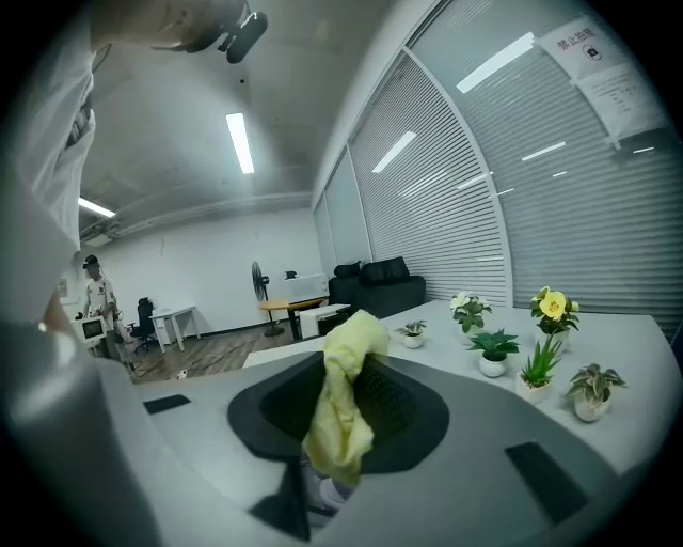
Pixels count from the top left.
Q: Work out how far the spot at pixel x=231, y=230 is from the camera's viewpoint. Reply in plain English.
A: I'd say 3.21 m.
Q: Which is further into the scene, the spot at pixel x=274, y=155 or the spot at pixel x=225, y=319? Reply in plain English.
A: The spot at pixel x=225, y=319, by depth.
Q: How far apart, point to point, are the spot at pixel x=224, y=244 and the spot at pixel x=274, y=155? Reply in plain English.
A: The distance is about 2.17 m.
